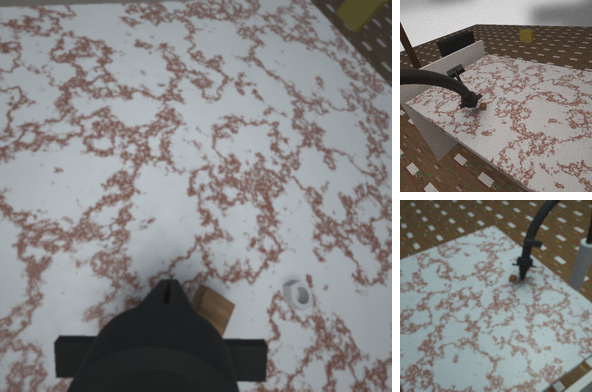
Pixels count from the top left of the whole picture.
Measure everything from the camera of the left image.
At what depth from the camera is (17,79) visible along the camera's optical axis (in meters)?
0.222

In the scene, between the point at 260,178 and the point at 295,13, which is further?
the point at 295,13

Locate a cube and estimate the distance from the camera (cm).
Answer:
[212,307], 17.1 cm

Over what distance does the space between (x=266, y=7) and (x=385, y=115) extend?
1.110 feet

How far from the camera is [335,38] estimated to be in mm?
483

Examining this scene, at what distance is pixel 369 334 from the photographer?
23.9cm

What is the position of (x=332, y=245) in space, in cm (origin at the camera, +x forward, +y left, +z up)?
(26.8, -17.4, -6.4)

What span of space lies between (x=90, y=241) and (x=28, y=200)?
73mm

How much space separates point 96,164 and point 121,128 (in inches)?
2.25

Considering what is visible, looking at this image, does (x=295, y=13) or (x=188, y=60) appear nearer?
(x=188, y=60)

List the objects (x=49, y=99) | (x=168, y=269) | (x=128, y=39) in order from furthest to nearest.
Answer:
1. (x=128, y=39)
2. (x=49, y=99)
3. (x=168, y=269)

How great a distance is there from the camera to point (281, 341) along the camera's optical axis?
0.678ft

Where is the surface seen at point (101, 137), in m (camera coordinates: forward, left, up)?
(0.227, 0.114, 0.070)

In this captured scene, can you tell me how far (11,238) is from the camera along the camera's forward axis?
16.7 cm

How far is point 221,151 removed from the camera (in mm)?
271

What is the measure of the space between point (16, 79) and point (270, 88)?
371 mm

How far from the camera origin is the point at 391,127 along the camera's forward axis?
0.409m

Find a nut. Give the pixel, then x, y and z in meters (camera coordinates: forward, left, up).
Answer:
[302, 295], at (0.226, -0.115, -0.110)

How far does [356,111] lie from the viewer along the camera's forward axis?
1.299 ft
